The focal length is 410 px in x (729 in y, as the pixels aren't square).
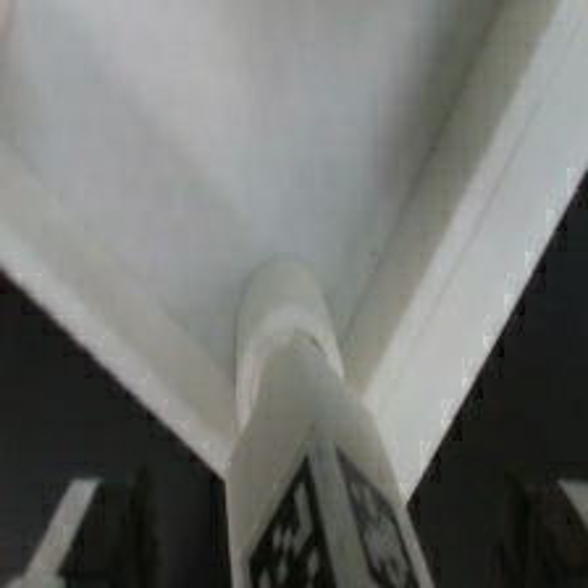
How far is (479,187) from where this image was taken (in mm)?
118

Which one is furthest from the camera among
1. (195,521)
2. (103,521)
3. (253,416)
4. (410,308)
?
(195,521)

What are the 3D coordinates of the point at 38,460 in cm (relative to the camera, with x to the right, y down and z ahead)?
(-9.4, 3.5, 15.0)

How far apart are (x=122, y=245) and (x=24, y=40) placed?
4.2cm

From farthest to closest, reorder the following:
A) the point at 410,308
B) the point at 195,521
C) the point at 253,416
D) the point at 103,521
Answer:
the point at 195,521
the point at 410,308
the point at 253,416
the point at 103,521

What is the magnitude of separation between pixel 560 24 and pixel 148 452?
0.501 feet

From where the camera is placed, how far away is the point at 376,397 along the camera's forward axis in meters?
0.129

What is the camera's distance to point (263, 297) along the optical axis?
12.9 centimetres

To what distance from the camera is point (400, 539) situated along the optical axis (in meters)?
0.084

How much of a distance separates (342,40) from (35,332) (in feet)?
0.377

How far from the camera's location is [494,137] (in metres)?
0.116

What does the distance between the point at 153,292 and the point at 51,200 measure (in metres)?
0.034

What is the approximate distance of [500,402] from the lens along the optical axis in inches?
6.61

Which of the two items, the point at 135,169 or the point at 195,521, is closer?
the point at 135,169

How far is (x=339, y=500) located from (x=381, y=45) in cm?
8.8

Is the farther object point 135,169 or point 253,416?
point 135,169

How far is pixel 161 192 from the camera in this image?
0.439 feet

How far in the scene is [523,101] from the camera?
11.5 centimetres

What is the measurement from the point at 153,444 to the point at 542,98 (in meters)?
0.141

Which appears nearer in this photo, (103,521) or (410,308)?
(103,521)

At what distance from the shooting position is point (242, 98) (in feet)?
0.428

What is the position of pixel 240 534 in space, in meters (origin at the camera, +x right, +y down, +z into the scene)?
(-0.013, 0.031, 0.094)

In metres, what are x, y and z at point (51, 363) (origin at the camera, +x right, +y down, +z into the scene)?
(-0.085, 0.014, 0.143)
